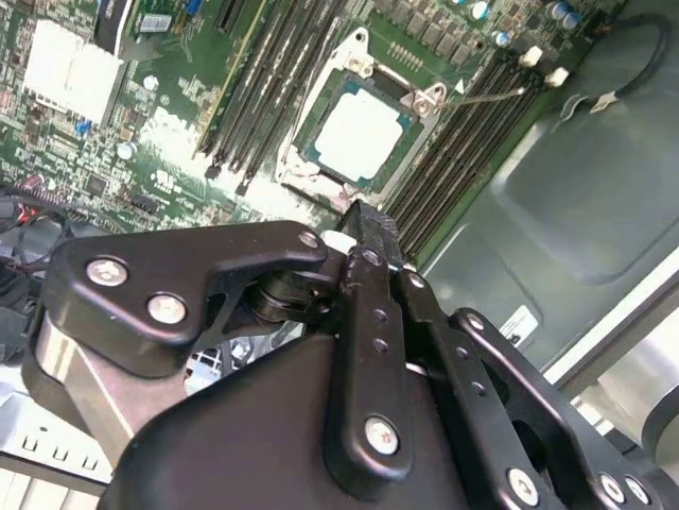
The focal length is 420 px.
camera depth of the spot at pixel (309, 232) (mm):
118
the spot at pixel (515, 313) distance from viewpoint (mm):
205
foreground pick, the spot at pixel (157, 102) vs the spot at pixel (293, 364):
spot at pixel (293, 364)
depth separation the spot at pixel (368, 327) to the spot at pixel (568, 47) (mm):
157
